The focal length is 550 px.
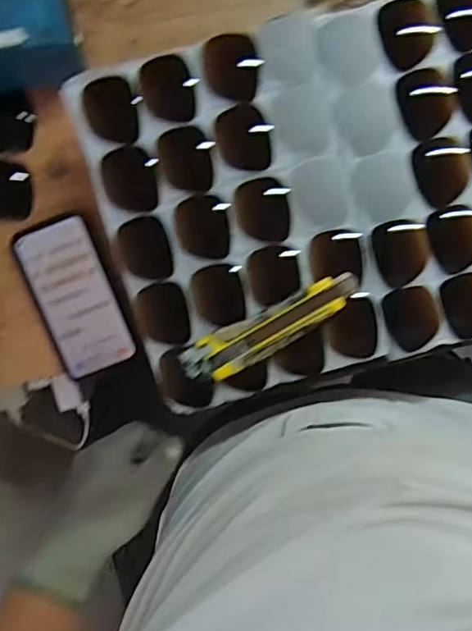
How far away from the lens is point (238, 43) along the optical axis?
49.1 cm

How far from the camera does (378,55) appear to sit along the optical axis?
452 millimetres

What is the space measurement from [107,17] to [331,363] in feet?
1.338

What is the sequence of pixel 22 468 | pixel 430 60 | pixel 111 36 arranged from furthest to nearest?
pixel 22 468 > pixel 111 36 > pixel 430 60

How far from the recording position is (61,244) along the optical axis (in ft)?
1.871

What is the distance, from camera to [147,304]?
0.489m

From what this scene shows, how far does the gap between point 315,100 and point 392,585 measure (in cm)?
36.8

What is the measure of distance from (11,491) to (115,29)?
2.203ft

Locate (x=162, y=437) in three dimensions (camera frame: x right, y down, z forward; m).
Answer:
(-0.064, 0.110, 0.493)

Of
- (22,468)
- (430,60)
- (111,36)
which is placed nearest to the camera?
(430,60)

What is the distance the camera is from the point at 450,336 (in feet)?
1.528

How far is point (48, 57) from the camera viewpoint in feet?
1.745

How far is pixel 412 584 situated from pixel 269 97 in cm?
37.3

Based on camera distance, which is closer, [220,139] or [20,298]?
[220,139]

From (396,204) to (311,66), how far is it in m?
0.134

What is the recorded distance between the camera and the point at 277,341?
1.504ft

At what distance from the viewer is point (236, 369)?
45.6cm

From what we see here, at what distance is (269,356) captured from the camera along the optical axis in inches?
18.11

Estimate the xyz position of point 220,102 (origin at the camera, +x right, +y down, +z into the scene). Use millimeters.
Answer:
(-12, -178, 466)

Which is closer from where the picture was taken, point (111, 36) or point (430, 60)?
point (430, 60)

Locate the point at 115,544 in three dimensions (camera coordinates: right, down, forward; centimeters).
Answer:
(-9.6, 18.4, 44.1)
